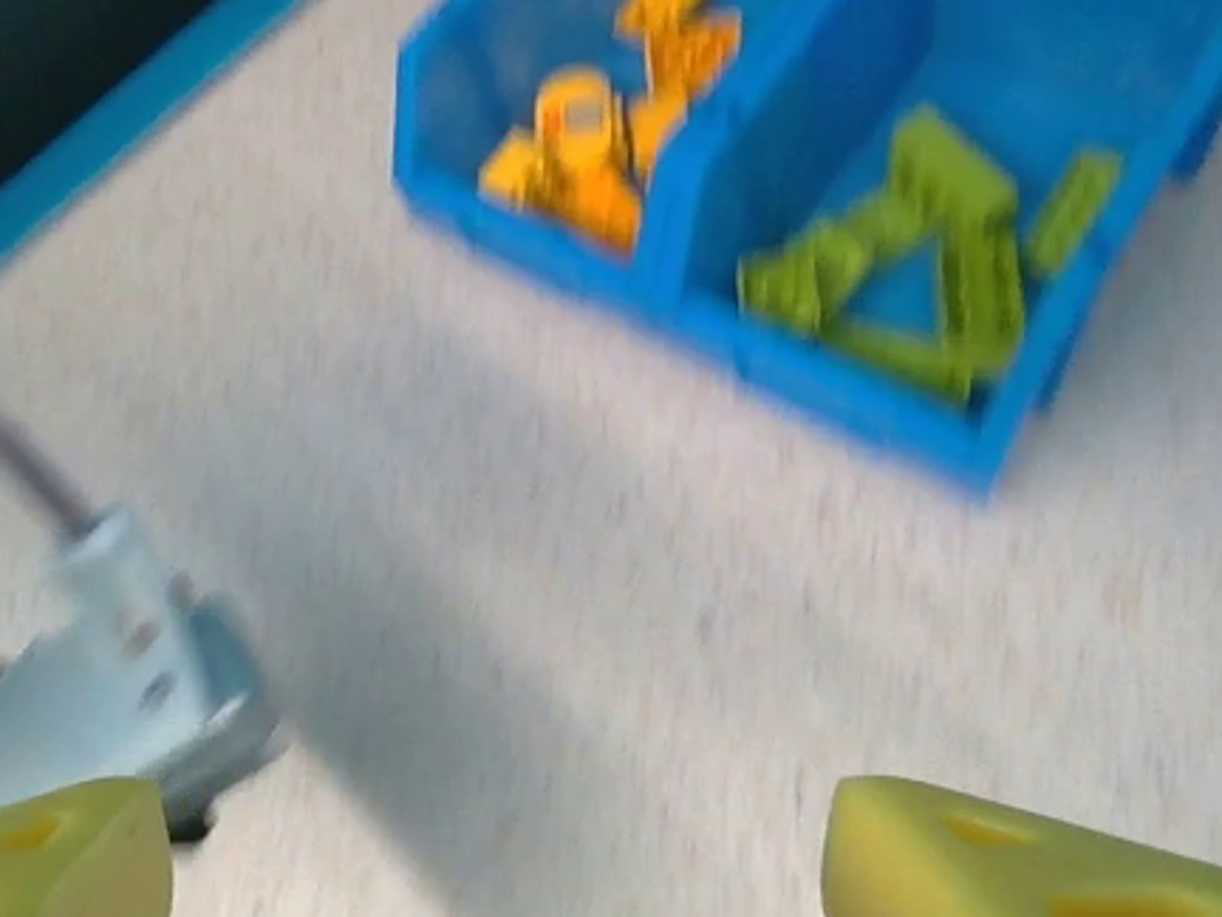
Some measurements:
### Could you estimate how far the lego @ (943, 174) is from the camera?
488 mm

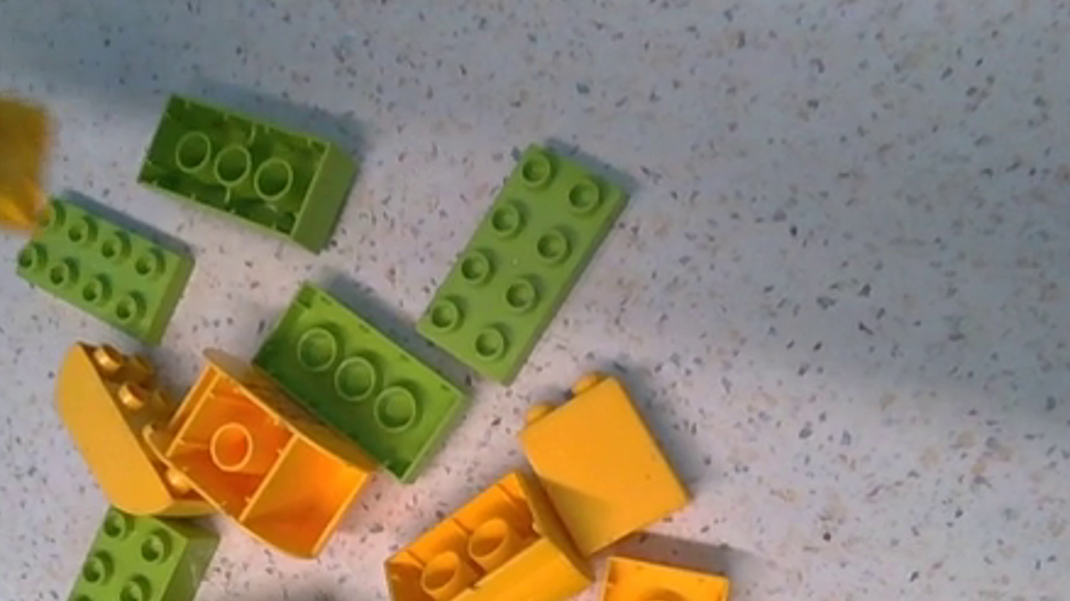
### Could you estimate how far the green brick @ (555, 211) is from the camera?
270 mm

